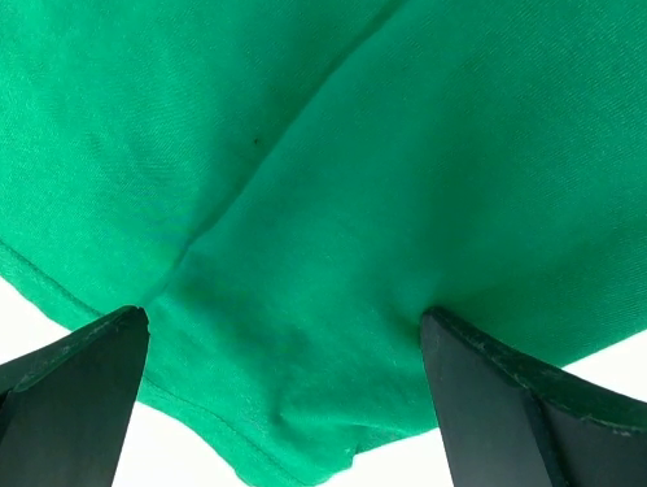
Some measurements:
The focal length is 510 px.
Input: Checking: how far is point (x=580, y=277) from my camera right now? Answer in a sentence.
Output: The z-distance from the camera to point (x=580, y=277) is 4.8 in.
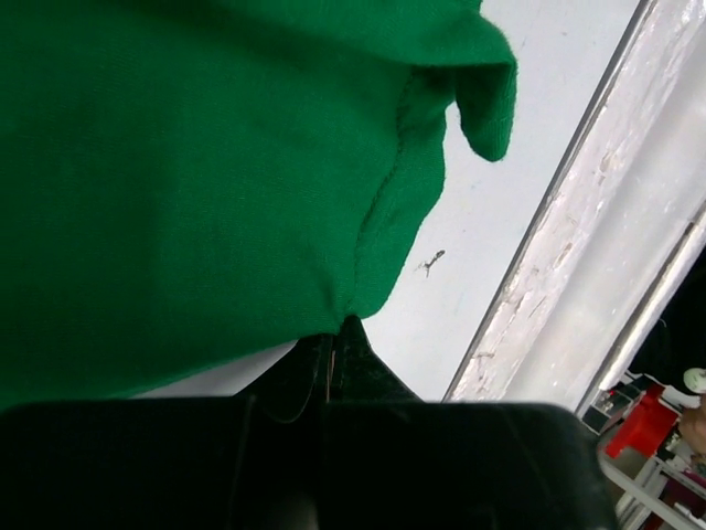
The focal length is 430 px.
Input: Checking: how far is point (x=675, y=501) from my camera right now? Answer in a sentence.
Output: The z-distance from the camera to point (x=675, y=501) is 58.6 in.
